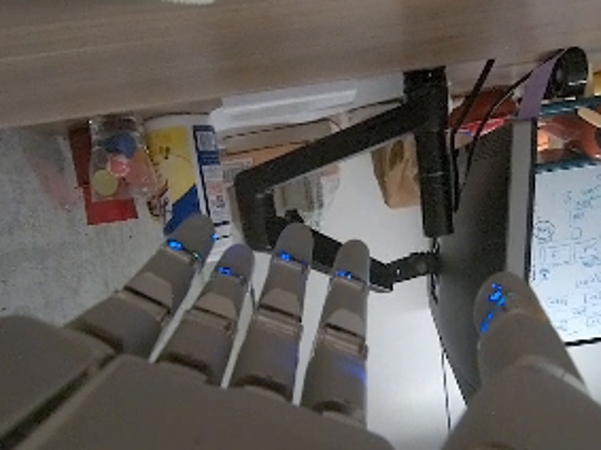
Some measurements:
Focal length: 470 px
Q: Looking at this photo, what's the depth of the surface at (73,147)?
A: It's about 79.4 cm away.
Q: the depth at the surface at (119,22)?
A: About 27.1 cm.
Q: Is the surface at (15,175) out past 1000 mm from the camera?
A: no
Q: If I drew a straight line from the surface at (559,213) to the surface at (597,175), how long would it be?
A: Estimated: 22.2 cm.
